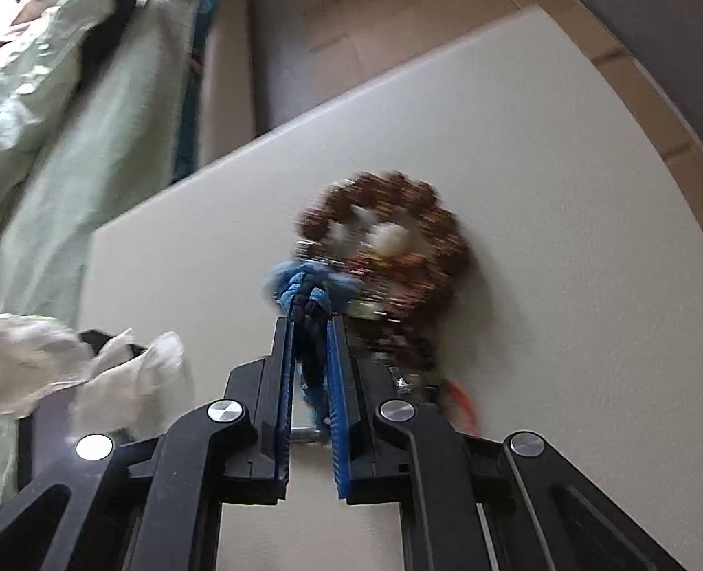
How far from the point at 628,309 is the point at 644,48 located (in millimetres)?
736

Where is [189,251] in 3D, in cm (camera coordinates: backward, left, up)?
(-29.4, 11.9, 2.3)

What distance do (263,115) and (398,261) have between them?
3.157ft

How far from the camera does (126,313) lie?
11.98 inches

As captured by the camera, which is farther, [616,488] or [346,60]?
[346,60]

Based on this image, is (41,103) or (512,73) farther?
(41,103)

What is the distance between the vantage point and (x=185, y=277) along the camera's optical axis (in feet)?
0.94

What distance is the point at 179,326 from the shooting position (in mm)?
274

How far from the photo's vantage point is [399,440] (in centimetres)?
7.7

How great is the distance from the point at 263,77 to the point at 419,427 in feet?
4.01

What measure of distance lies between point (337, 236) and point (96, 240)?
27.2cm

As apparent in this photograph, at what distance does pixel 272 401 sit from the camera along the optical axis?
90mm

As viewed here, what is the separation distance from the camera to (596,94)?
7.41 inches

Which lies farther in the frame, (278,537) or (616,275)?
(278,537)

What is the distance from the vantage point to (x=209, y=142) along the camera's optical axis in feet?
2.18

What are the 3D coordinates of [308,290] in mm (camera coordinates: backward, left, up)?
(-141, 14, -2)

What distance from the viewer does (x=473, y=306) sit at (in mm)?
193

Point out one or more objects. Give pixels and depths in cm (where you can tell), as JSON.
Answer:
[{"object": "blue cord", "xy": [306, 296]}, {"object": "beads", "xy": [395, 238], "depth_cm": 20.9}]
